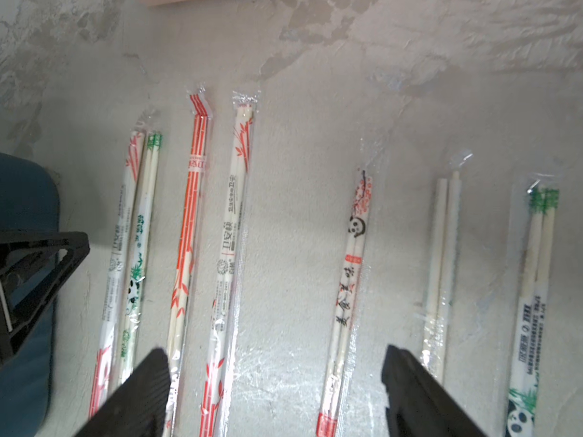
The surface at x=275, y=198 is 0 millimetres above the table.
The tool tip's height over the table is 114 millimetres.
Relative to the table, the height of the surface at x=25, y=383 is 23 millimetres.
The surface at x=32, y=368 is 17 millimetres above the table.
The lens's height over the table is 209 millimetres.
